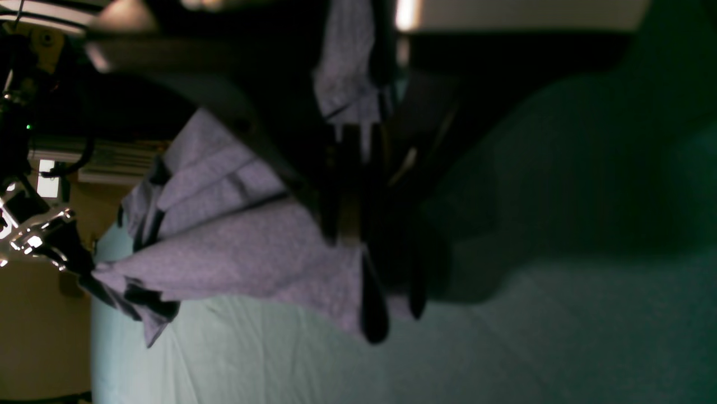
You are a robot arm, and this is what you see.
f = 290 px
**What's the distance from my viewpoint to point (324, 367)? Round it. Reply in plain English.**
The depth of point (324, 367) is 7 inches.

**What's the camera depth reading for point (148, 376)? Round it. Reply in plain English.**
Point (148, 376) has a depth from the camera of 18 inches.

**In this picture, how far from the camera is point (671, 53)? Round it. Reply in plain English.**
From the lens, point (671, 53) is about 3 inches away.

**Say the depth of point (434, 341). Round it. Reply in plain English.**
Point (434, 341) appears at a camera distance of 5 inches.

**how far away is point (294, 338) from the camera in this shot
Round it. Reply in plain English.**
Looking through the camera, point (294, 338) is about 8 inches away.

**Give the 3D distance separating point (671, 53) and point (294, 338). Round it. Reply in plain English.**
The estimated distance from point (294, 338) to point (671, 53) is 9 inches.

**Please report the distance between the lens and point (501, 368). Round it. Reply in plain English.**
Point (501, 368) sits 5 inches from the camera.

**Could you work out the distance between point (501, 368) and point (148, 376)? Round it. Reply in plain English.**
From point (501, 368) to point (148, 376) it is 22 inches.

